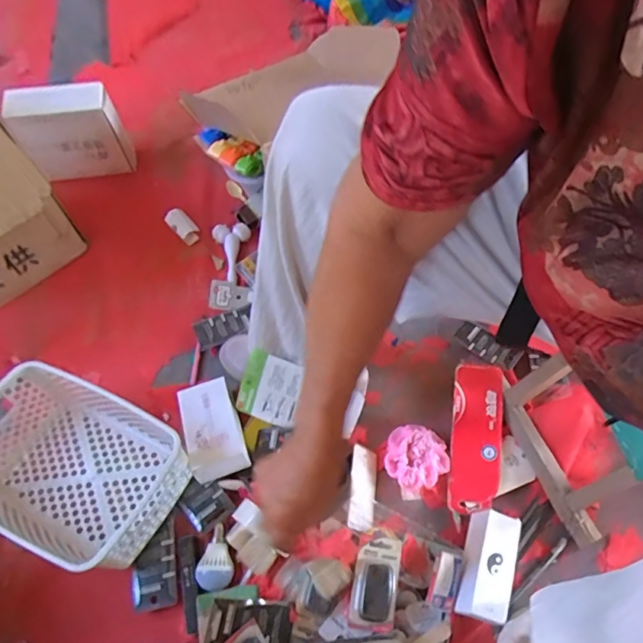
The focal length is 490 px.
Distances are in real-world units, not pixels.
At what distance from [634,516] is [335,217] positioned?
23.12 inches

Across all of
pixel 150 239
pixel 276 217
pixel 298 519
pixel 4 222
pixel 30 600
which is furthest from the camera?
pixel 150 239

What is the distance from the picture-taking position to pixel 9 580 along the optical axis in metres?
0.639

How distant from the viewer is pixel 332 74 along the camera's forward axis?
1.022 m

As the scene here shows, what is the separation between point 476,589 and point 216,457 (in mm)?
382

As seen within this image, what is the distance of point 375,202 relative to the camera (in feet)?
1.080

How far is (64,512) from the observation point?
0.687 meters

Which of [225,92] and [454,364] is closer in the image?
[454,364]

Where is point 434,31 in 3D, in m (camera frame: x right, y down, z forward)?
(0.051, -0.124, 0.226)

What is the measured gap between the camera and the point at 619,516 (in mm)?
599

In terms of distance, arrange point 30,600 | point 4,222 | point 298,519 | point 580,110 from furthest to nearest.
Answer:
point 4,222 > point 30,600 > point 298,519 > point 580,110

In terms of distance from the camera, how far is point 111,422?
0.751 m

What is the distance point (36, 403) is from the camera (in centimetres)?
75.7

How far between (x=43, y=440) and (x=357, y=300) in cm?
62.7

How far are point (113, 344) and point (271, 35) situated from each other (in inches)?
38.40

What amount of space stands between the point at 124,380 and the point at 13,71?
2.996 feet

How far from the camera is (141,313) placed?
90.7 cm

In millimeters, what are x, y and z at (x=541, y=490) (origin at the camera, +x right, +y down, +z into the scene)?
(319, 244, 643)

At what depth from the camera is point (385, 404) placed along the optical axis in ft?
2.466

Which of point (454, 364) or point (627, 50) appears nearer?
point (627, 50)

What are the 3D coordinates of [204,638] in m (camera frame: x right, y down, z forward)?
(-0.129, 0.354, 0.515)

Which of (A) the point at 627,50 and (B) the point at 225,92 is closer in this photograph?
(A) the point at 627,50

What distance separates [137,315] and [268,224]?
0.492 meters
